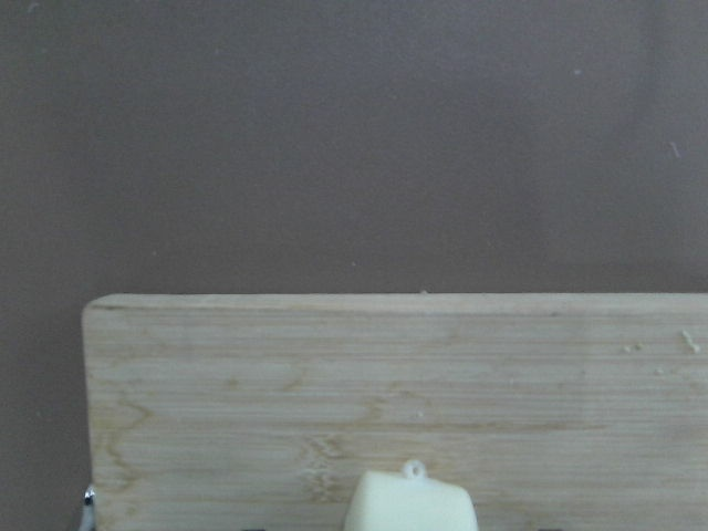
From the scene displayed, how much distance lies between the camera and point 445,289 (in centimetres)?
17.2

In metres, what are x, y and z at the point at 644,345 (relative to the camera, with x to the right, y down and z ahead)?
(0.087, 0.025, 0.154)

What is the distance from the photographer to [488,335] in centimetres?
15.4

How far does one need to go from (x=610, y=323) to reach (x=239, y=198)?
0.12m

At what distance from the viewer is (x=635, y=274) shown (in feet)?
0.56

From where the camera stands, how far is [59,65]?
166 millimetres

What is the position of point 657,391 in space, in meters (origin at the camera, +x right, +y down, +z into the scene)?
(0.092, 0.039, 0.155)

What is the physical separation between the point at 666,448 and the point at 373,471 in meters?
0.09

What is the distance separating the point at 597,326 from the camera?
6.06 inches

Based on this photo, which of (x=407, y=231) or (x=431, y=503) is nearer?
(x=431, y=503)

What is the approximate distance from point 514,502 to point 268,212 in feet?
0.40

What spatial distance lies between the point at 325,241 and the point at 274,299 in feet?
0.09

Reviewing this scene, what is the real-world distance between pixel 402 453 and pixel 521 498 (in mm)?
40

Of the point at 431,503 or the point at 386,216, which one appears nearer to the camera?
the point at 431,503

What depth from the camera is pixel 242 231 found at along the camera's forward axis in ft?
0.56

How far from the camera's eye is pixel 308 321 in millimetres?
154

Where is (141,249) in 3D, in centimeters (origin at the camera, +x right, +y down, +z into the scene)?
(-7.2, -0.5, 17.2)

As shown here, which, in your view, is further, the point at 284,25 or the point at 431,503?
the point at 284,25

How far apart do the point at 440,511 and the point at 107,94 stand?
0.537ft

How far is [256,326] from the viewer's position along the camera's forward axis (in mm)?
154

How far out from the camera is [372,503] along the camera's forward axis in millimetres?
140
